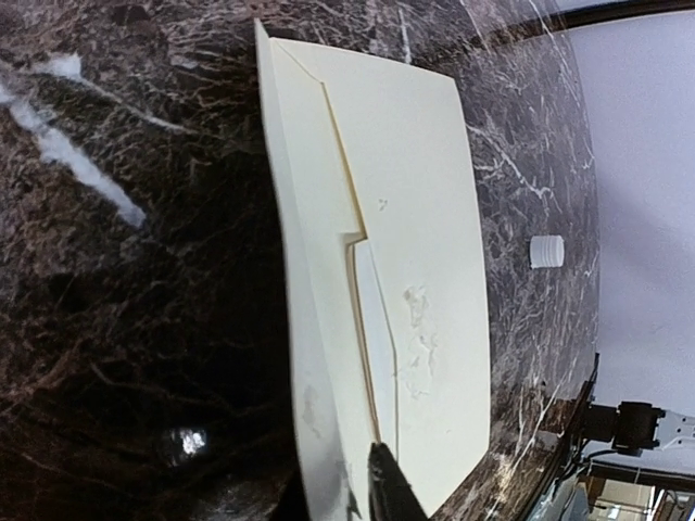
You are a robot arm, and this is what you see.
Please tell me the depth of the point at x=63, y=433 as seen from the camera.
0.061 meters
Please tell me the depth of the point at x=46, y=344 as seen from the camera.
0.060 meters
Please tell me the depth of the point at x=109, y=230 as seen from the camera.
0.070 meters
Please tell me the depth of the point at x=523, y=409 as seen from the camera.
0.264 meters
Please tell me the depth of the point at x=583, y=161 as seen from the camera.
0.462 meters
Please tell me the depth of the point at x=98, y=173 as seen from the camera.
0.068 meters
